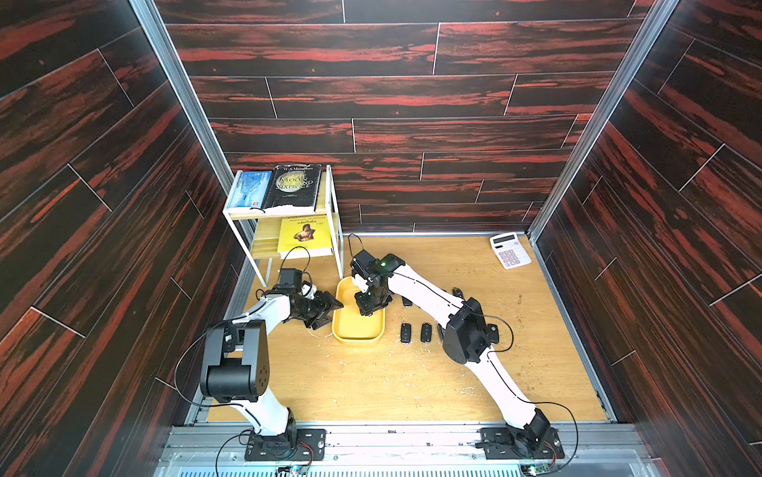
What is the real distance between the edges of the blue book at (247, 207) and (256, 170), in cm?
15.4
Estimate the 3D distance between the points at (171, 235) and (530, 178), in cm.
115.5
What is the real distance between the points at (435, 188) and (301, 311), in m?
0.653
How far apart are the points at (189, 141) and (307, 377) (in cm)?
77.7
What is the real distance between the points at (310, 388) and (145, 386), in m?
0.393
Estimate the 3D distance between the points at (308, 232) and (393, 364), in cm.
50.8
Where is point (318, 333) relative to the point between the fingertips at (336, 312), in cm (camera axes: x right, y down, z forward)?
-6.3, 7.1, 1.9
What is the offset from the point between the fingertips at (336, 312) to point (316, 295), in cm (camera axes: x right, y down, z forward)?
-5.0, -6.3, -7.0
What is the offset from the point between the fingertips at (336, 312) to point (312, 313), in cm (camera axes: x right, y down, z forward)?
-5.3, -1.4, -10.9
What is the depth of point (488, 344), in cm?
65.1
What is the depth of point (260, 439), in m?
0.642
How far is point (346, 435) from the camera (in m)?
0.780
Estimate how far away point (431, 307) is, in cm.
63.5
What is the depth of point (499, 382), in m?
0.641
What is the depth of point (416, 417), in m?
0.799
